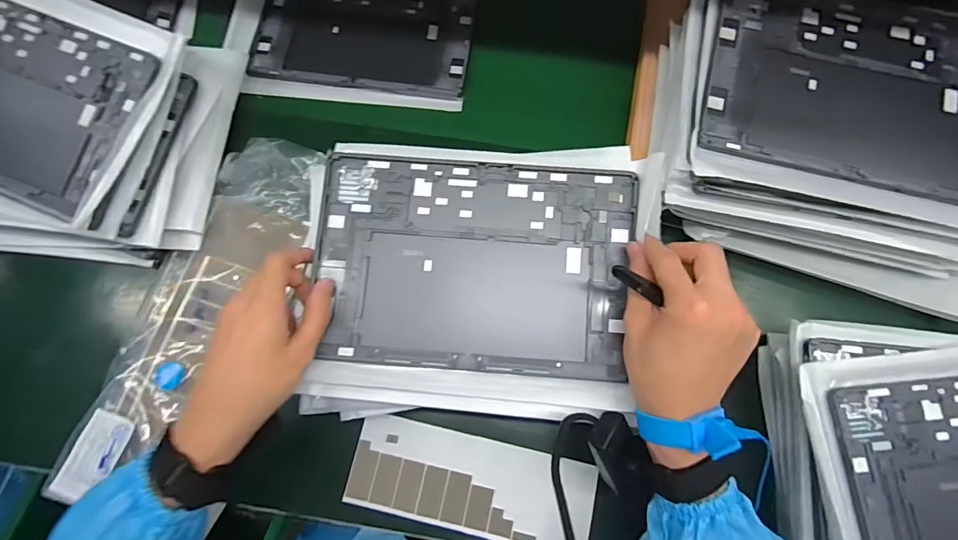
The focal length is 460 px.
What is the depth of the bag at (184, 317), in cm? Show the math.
Edge pixels: (283, 139), (68, 504)
True size: about 40.7 cm
Size in the image = sqrt((283 - 68)^2 + (504 - 139)^2) = 424 px
Depth = focal length * true size / size in the image = 460 * 40.7 / 424 = 44.2 cm
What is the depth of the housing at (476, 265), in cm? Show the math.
Edge pixels: (313, 267), (625, 292)
True size: about 25.2 cm
Size in the image = sqrt((625 - 313)^2 + (292 - 267)^2) = 313 px
Depth = focal length * true size / size in the image = 460 * 25.2 / 313 = 37.0 cm
